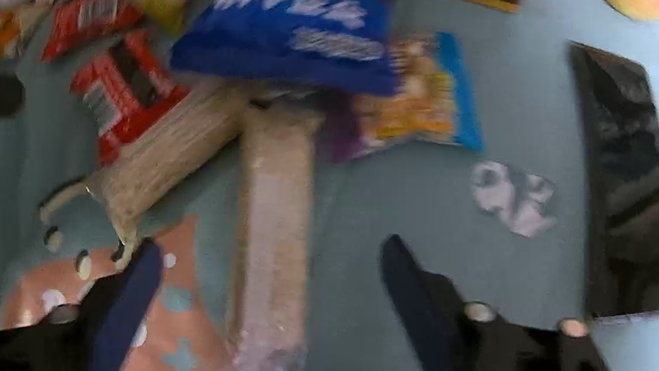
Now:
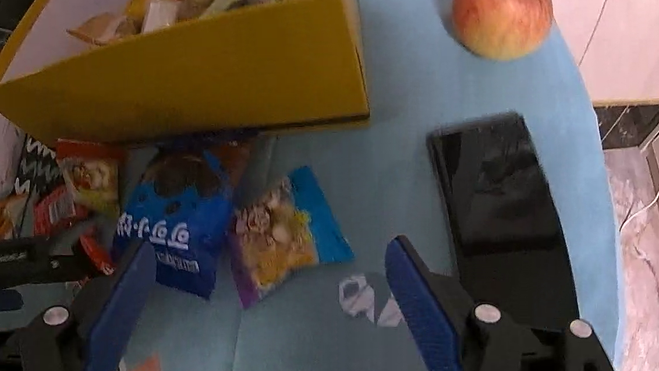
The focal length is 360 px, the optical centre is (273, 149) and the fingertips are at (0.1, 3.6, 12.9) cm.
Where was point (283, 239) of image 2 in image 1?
[417, 94]
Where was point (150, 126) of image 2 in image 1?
out of view
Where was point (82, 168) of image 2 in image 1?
out of view
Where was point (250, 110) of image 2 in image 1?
out of view
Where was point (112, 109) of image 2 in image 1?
out of view
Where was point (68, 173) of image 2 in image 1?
out of view
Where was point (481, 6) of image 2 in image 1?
out of view
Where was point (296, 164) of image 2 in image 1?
[432, 24]
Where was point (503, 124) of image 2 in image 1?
[633, 73]
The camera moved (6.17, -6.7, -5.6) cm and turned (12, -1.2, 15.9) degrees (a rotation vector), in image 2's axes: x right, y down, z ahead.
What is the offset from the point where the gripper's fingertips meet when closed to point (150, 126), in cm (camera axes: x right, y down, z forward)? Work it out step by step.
Same point in image 1: out of view, so can't triangulate
Depth ≈ 26.6 cm
Right of the camera ≈ -9.5 cm
Down from the camera ≈ -1.8 cm
Offset = (right, down, depth) - fingertips = (-9.5, -1.8, 26.6) - (0.1, 3.6, 12.9) = (-9.6, -5.4, 13.7) cm
Between the fingers? no
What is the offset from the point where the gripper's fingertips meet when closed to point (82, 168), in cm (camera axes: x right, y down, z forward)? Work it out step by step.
Same point in image 1: out of view, so can't triangulate
Depth ≈ 26.2 cm
Right of the camera ≈ -15.5 cm
Down from the camera ≈ 1.5 cm
Offset = (right, down, depth) - fingertips = (-15.5, 1.5, 26.2) - (0.1, 3.6, 12.9) = (-15.6, -2.1, 13.3) cm
Between the fingers? no
